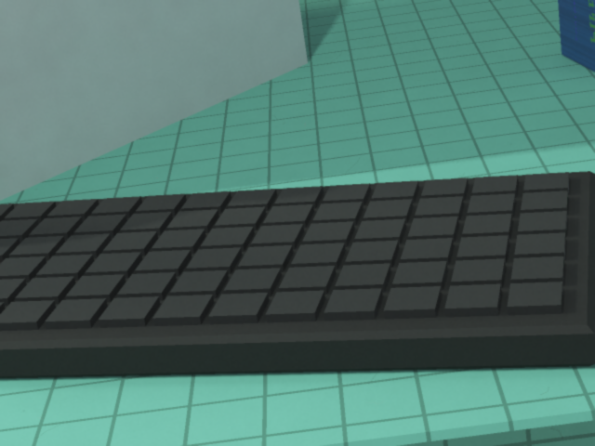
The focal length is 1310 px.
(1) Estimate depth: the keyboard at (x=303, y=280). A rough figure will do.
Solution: 435 mm.
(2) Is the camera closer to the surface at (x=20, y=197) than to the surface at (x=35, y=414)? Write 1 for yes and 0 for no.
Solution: 0
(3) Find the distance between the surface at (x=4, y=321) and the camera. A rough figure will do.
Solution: About 439 mm from the camera.
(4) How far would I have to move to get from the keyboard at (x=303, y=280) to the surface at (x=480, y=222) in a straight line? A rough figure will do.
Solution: That's roughly 69 mm.
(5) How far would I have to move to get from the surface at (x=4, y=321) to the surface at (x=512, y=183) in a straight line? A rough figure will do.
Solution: Estimated: 192 mm.
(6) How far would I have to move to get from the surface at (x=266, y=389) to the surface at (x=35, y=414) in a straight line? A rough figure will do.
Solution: It comes to 73 mm.
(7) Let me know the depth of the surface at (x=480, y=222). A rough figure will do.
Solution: About 459 mm from the camera.
